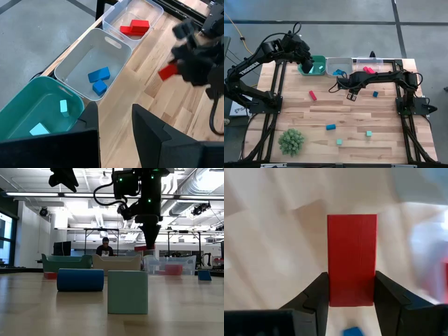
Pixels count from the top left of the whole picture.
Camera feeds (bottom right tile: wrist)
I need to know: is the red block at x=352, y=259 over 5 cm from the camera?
Yes.
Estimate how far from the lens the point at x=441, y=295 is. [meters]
0.233 m.
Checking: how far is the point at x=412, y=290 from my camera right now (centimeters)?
26.8 cm.
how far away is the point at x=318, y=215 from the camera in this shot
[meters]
0.182 m.
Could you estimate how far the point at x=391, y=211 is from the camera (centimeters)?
21.3 cm.
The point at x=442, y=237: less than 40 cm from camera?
Yes.
